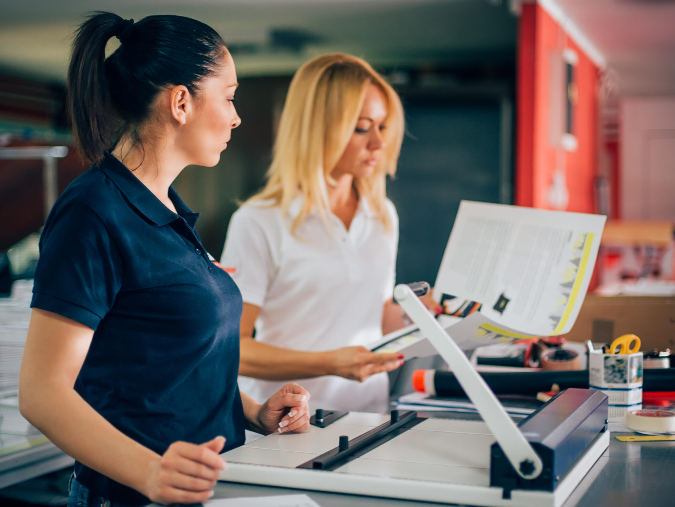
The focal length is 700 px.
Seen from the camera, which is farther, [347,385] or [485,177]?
[485,177]

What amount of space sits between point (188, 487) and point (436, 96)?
4.98 metres

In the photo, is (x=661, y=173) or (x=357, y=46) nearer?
(x=357, y=46)

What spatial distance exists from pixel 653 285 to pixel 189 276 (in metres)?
3.46

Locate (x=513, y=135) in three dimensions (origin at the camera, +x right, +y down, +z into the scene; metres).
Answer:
(1.35, -0.90, 5.39)

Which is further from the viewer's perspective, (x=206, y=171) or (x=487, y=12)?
(x=206, y=171)

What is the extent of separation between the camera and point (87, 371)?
1019 mm

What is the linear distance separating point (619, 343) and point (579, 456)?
49 cm

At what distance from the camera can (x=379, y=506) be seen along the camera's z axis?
0.88 m

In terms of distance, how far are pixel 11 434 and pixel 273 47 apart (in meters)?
5.03

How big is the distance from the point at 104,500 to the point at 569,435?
683mm

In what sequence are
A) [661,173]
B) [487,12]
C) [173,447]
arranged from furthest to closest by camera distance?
[661,173], [487,12], [173,447]

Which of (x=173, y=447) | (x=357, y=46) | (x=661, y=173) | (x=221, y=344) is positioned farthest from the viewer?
(x=661, y=173)

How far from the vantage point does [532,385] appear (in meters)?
1.56

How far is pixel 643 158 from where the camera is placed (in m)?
8.99

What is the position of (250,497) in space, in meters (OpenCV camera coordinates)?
(-0.11, 0.32, 0.91)

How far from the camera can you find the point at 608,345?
1831 millimetres

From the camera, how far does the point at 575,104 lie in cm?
577

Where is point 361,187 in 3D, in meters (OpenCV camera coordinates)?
(0.07, -0.20, 2.10)

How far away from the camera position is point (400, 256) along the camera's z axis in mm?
5444

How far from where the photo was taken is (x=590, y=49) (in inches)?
266

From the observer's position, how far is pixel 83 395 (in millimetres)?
1041

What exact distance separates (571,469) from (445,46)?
6.03m
